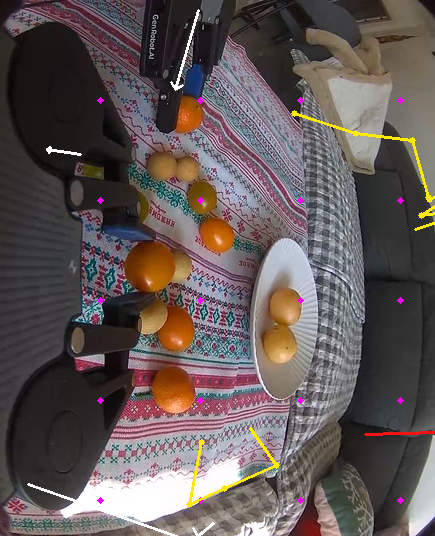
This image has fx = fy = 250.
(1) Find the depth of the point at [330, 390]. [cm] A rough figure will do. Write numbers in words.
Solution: Thirty-nine centimetres.
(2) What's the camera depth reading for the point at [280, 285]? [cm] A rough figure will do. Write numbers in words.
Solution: Thirty-five centimetres.
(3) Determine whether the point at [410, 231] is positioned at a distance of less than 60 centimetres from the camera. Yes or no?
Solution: No.
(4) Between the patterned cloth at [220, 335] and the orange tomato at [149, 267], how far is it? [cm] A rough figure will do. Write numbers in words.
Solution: Fifteen centimetres.
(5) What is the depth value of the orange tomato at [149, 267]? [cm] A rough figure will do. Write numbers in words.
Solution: Thirteen centimetres.
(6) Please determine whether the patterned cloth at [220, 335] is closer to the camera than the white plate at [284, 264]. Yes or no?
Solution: Yes.
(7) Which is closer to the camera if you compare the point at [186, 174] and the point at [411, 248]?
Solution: The point at [186, 174].
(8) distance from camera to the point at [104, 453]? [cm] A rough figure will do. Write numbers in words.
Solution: Fourteen centimetres.
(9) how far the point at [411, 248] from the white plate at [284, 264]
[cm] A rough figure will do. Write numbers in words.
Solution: Ninety centimetres.
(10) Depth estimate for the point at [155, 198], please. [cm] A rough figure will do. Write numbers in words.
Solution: Twenty-one centimetres.
